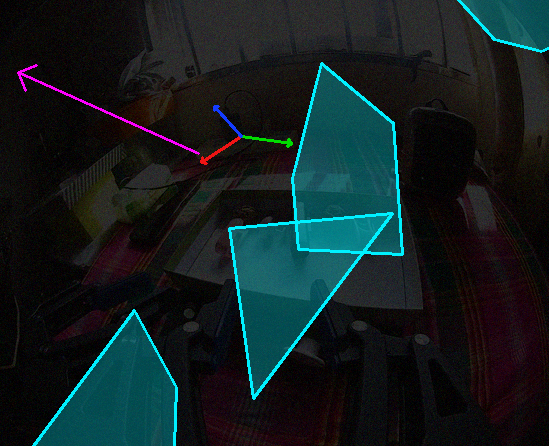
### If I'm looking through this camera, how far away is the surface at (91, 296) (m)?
0.111 m

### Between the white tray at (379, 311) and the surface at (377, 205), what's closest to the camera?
The white tray at (379, 311)

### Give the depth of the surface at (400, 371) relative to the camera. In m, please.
0.059 m

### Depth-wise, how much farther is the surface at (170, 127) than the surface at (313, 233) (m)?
0.295 m

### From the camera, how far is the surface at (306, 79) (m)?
0.452 m

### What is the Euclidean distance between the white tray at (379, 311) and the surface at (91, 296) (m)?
0.216 m

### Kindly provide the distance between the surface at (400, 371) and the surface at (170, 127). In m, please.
0.697 m

